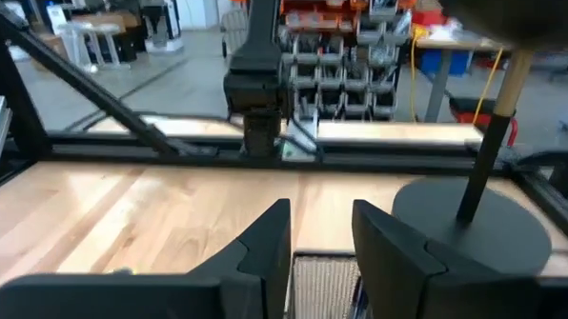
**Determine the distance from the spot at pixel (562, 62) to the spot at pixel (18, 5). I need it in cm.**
About 729.7 cm

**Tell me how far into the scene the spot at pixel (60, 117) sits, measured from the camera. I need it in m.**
About 2.797 m

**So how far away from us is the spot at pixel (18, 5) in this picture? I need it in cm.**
About 420.5 cm

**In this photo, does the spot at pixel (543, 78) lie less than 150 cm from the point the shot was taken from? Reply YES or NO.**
NO

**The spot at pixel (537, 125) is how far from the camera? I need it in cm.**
About 252.2 cm

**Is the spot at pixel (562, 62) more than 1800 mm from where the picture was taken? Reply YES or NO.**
YES

